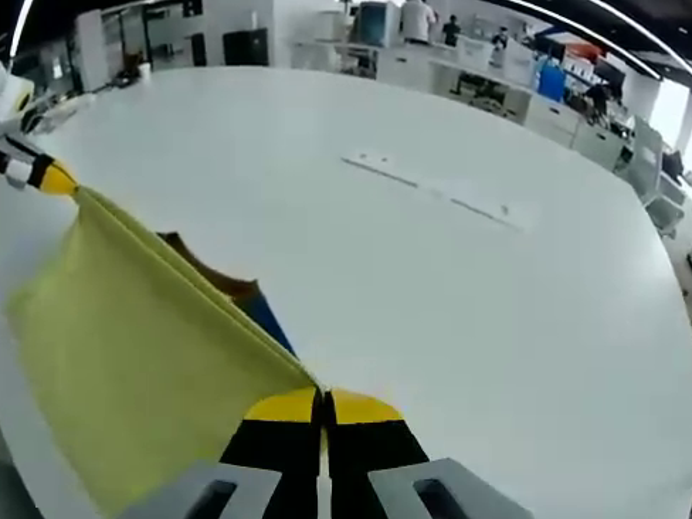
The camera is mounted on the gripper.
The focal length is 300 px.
Operator: Answer this for the image: point (451, 121) closer to the camera than point (563, 302)? Yes or no?
Robot: No
Operator: For this photo, is point (531, 426) or point (567, 308) closer to the camera?
Robot: Point (531, 426)
Operator: Quick one: depth of point (309, 234)?
Robot: 31.9 centimeters
Operator: Between point (288, 152) and point (316, 254), which is further from where the shot was taken?
Robot: Point (288, 152)
Operator: Between point (531, 426) and point (567, 308), what's the distance?
Robot: 15.4 centimeters
